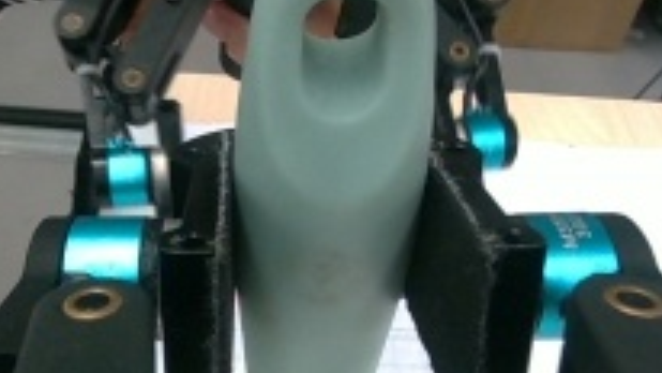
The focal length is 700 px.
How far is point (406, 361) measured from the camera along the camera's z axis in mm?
424

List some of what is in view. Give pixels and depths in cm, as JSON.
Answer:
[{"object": "handle", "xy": [329, 200], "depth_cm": 8.5}]

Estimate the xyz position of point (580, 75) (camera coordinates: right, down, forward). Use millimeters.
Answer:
(695, -315, 2056)

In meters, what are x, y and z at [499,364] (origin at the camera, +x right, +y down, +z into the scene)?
(0.018, 0.020, 0.081)

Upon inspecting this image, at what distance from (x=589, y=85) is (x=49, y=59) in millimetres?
1473

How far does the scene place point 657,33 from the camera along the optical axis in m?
2.305

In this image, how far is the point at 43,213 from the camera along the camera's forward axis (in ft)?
4.463

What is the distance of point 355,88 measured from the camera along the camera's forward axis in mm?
83

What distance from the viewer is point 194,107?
1.973ft

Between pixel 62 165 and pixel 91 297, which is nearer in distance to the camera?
pixel 91 297

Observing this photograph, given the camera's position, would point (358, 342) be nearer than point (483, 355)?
No

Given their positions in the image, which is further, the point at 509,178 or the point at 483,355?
the point at 509,178

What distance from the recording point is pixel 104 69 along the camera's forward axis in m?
0.174

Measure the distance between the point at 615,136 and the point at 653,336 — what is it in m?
0.638

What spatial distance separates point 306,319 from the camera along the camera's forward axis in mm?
100

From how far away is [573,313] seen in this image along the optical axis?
2.84 inches

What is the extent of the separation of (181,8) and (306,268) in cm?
10.7

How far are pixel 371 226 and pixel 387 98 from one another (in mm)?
17
